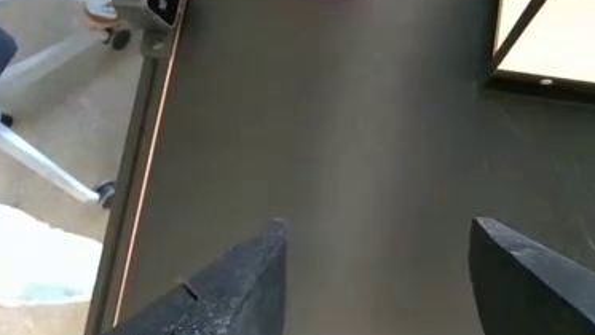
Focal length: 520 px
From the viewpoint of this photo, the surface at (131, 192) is 39.5cm away.
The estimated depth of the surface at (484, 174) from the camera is 35.1cm.
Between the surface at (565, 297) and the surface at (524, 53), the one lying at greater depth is the surface at (524, 53).
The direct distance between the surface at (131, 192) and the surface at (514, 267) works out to 35.2cm.
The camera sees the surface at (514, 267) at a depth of 8.0cm.
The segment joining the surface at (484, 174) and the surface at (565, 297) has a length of 29.9cm.
